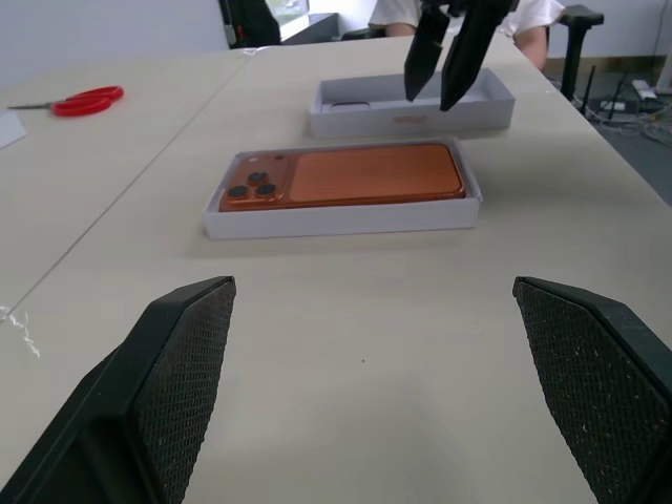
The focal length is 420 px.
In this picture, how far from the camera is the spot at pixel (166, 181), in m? 0.341 m
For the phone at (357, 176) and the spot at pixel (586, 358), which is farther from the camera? the phone at (357, 176)
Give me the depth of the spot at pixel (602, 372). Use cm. 6.9 cm
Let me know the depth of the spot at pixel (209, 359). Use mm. 85 mm
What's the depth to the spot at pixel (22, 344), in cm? 21.3 cm
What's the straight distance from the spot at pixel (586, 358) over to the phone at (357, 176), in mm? 217 mm
